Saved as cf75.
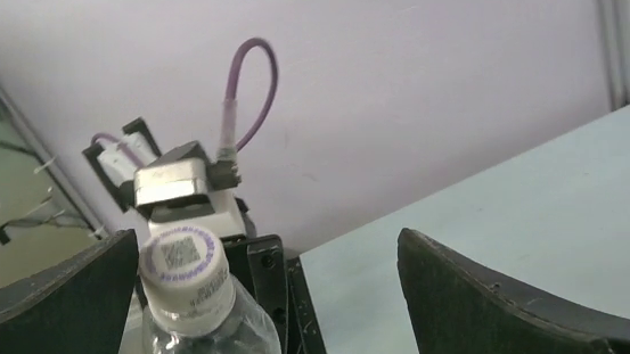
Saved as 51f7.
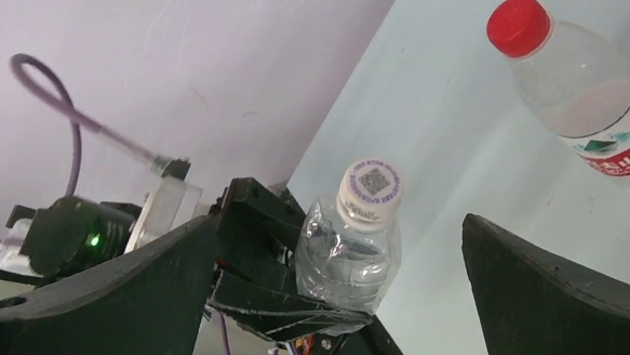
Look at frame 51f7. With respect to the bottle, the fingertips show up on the left side of the frame.
